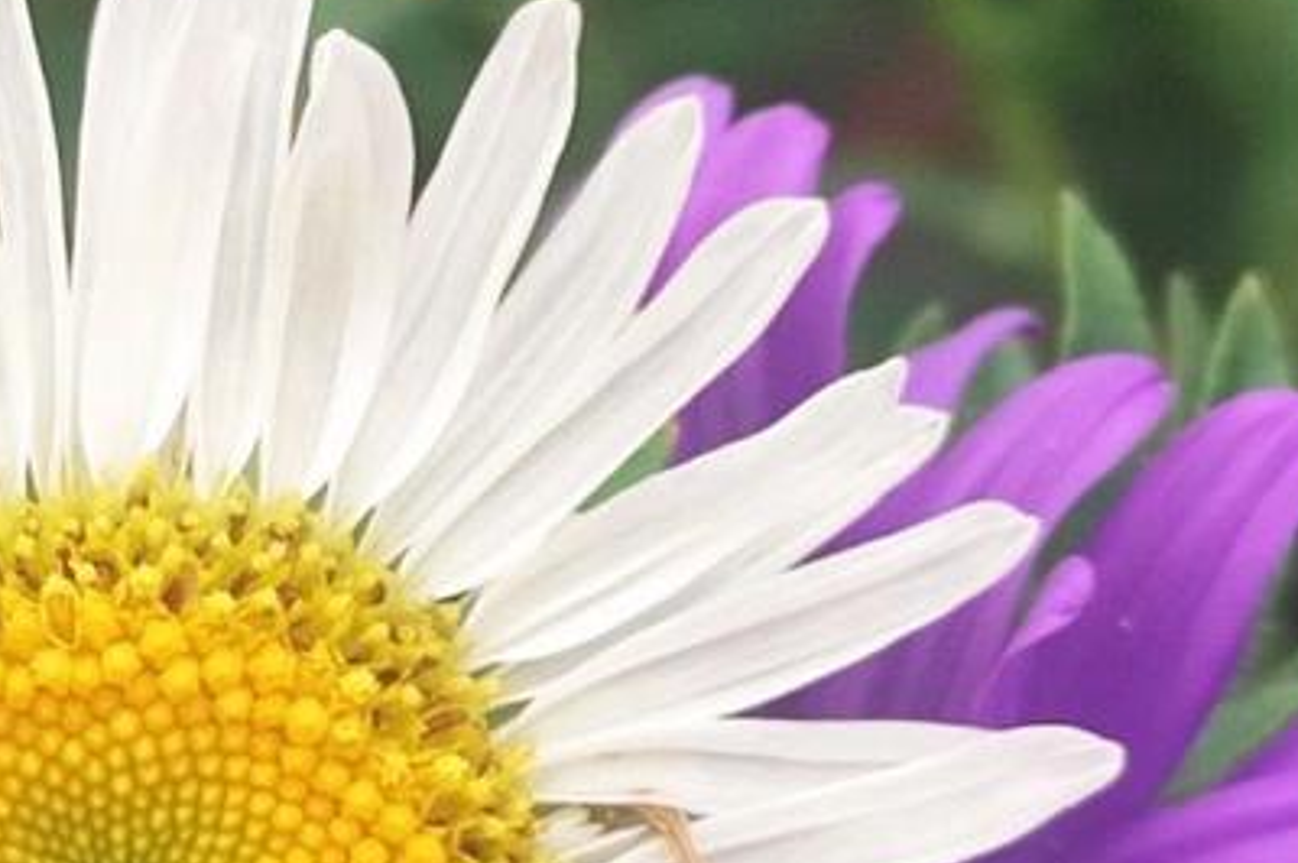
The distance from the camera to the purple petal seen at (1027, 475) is 131 mm.
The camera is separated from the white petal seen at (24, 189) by 131 mm.
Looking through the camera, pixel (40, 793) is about 136 mm away.
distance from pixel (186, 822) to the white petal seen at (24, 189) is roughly 18 mm
